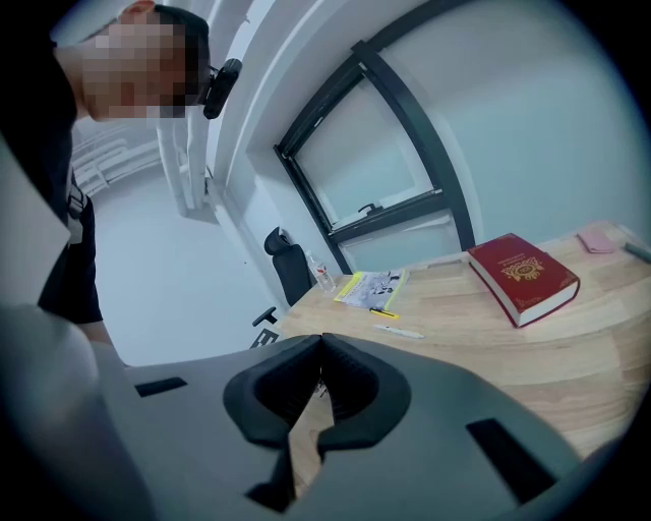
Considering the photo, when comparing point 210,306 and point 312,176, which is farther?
point 210,306

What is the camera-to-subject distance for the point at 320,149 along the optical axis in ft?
3.09

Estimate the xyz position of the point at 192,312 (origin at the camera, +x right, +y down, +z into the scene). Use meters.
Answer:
(-1.317, 0.564, 1.232)

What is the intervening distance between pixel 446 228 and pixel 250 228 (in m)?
1.71

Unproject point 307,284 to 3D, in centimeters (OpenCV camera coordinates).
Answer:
(-9.9, 18.2, 102.0)

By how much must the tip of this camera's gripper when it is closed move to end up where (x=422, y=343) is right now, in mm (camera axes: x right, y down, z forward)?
(225, 134, 166)

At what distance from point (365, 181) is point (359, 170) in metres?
0.08

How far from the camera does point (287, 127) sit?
0.92m

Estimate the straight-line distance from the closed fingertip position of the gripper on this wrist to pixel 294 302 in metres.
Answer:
1.21

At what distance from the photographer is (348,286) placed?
67.1 cm

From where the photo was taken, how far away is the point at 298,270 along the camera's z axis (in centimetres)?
107.0

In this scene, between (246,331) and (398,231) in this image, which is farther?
(246,331)

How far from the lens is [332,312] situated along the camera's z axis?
0.58 meters

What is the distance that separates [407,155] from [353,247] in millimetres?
767

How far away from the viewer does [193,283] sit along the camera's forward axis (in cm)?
131.9

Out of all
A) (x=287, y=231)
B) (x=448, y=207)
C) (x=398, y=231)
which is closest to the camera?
(x=448, y=207)

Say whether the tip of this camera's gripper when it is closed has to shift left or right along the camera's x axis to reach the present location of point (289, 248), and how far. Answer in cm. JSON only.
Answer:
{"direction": "left", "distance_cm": 22.9}

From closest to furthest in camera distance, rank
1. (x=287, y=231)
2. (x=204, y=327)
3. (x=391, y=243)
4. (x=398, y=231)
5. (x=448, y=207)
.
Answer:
1. (x=448, y=207)
2. (x=398, y=231)
3. (x=391, y=243)
4. (x=287, y=231)
5. (x=204, y=327)

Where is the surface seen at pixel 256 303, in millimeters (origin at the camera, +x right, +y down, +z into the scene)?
(-722, 511, 1576)

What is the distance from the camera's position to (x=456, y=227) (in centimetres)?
60.9

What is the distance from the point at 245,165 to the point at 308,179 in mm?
523

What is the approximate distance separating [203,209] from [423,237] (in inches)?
87.96

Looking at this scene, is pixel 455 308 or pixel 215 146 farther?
pixel 215 146

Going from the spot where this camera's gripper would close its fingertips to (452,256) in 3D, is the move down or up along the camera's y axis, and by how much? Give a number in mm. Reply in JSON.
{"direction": "up", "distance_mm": 55}

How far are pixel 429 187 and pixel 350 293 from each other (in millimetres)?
693

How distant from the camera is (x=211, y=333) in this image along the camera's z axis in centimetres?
127.5

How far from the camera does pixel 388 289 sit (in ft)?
1.63
